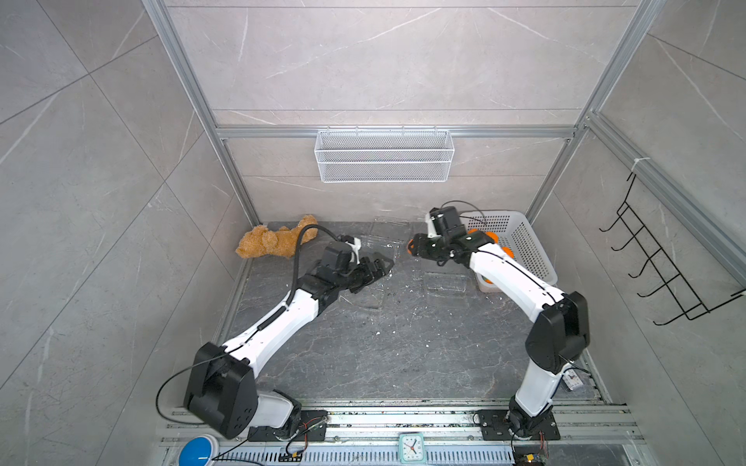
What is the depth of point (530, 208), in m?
1.20
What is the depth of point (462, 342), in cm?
90.2
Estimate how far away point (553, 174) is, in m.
1.05
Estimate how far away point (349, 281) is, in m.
0.69
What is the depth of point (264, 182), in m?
1.11
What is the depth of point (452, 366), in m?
0.85
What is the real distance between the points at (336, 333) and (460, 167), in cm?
74.0
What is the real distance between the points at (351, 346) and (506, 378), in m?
0.47
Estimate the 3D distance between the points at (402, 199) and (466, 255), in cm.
59.9
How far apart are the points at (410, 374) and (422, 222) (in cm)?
63.7
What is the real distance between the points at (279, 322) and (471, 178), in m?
0.89
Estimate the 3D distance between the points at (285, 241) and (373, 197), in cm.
39.3
